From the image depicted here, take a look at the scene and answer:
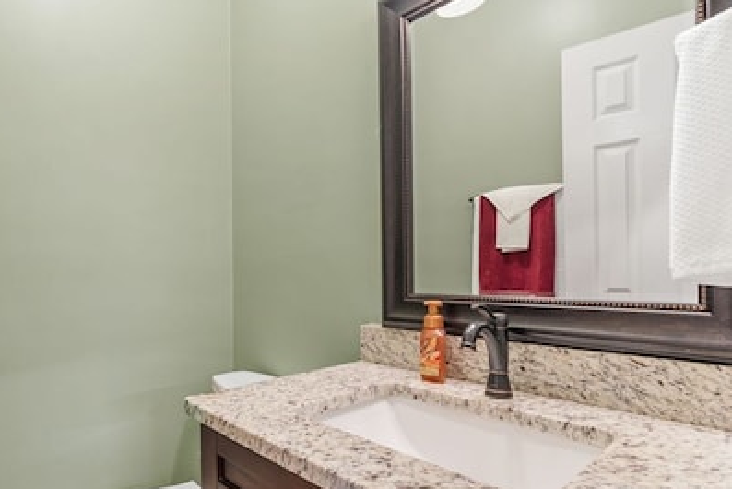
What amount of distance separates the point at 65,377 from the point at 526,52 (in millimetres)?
1535

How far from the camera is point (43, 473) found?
3.86 feet

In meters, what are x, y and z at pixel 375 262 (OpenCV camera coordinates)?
(0.01, 0.06, 1.26)

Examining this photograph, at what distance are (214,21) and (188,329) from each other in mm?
1212

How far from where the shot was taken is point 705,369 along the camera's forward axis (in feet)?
2.52

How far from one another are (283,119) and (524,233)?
92cm

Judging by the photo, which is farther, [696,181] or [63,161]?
[63,161]

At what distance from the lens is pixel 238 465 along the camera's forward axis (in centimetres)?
71

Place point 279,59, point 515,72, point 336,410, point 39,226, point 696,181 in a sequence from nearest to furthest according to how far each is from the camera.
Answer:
point 696,181, point 336,410, point 515,72, point 39,226, point 279,59

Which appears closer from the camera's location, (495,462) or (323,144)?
(495,462)

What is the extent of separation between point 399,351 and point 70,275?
104 cm

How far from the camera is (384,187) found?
4.01ft

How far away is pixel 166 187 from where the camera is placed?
153cm

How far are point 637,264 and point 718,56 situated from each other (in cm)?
34

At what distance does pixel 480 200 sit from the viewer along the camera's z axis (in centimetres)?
108

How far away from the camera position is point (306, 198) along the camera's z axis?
145cm

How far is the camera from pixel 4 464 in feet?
3.64

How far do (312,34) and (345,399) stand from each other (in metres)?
1.15

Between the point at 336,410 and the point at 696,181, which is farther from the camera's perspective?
the point at 336,410

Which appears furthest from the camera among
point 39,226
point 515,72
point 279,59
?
point 279,59

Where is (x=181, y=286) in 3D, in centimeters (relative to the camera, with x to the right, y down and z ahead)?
(-70, 16, 155)

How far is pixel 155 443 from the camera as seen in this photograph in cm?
144

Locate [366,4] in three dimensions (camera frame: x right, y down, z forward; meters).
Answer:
(-0.02, -0.68, 1.31)
